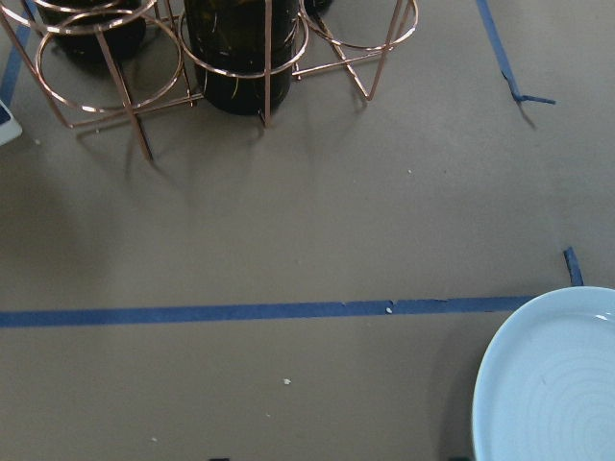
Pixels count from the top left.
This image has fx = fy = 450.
Q: Between point x=319, y=43 and point x=269, y=76, which is nearer the lens? Answer in a sentence.
A: Point x=269, y=76 sits closer.
